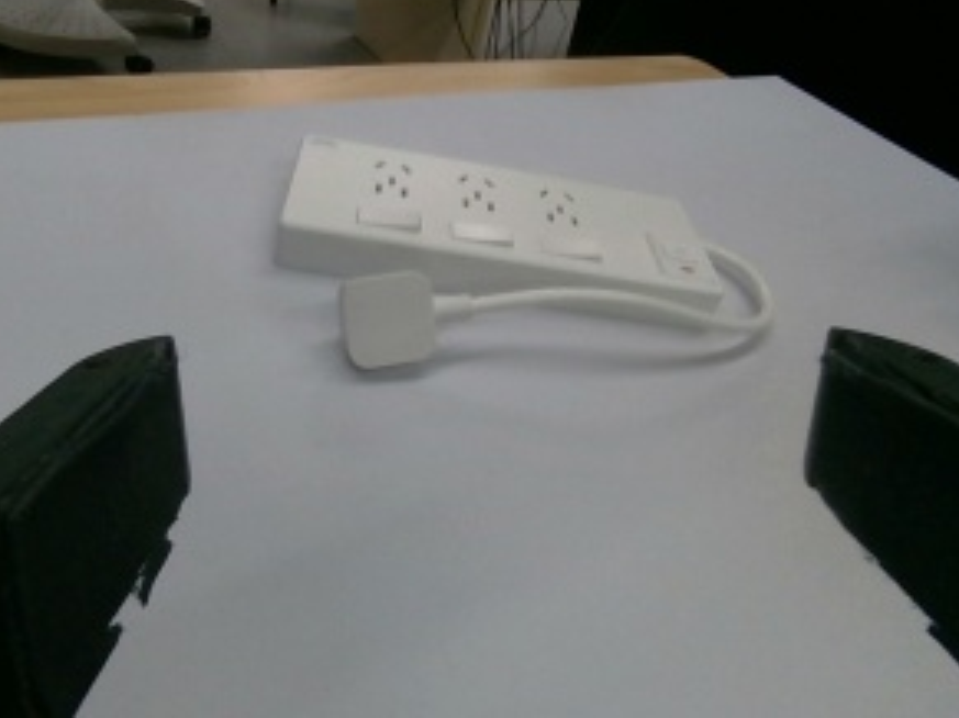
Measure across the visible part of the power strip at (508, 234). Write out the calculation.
True size ≈ 20.9 cm
Edges: (287, 198), (713, 269)
Size in the image = √((713 - 287)² + (269 - 198)²) = 432 px
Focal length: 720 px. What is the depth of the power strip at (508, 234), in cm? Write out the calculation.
Distance = focal length × true size / size in the image = 720 × 20.9 / 432 = 34.8 cm
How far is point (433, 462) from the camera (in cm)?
26.3
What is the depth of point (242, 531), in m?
0.228
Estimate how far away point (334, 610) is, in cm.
21.4
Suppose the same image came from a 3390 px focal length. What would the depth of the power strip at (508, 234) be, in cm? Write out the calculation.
Distance = focal length × true size / size in the image = 3390 × 20.9 / 432 = 164.0 cm
